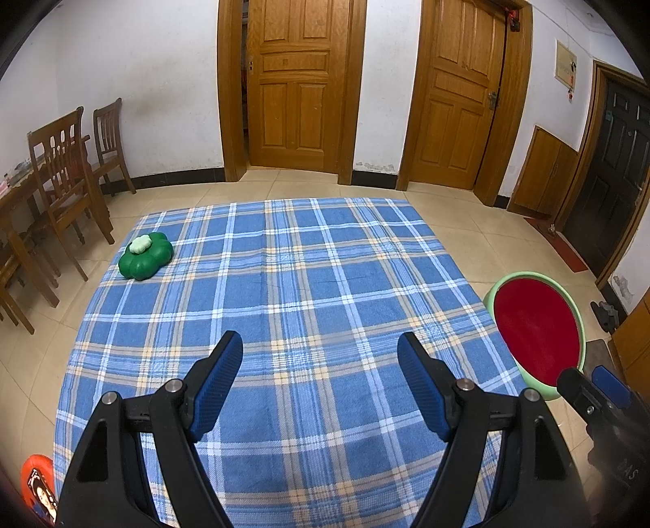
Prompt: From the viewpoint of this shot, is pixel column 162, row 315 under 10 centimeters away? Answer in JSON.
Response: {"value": false}

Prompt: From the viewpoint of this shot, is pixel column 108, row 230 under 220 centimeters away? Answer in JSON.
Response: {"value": true}

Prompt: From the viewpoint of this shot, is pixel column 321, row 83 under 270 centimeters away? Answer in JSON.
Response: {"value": true}

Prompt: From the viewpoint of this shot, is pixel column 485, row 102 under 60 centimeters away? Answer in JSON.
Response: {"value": false}

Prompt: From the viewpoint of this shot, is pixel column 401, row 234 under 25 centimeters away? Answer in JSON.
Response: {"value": false}

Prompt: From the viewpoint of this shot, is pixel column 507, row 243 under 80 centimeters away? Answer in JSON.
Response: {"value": false}

